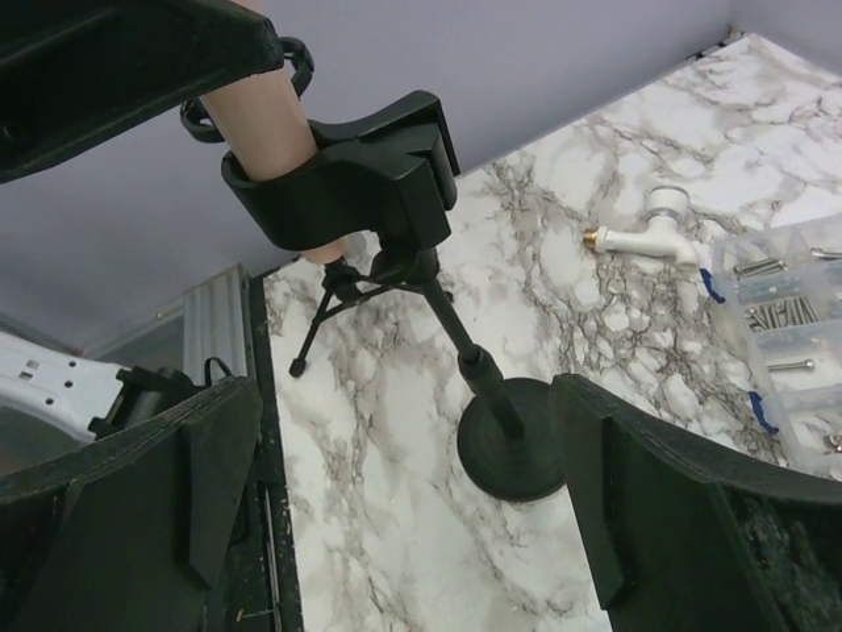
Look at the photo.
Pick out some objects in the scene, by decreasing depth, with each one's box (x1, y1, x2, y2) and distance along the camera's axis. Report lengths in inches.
1. white pipe fitting: [583, 187, 699, 267]; 19.6 in
2. clear plastic organizer box: [712, 216, 842, 473]; 17.1 in
3. beige cylindrical tube: [201, 0, 347, 265]; 7.4 in
4. black clamp stand: [222, 92, 564, 502]; 7.3 in

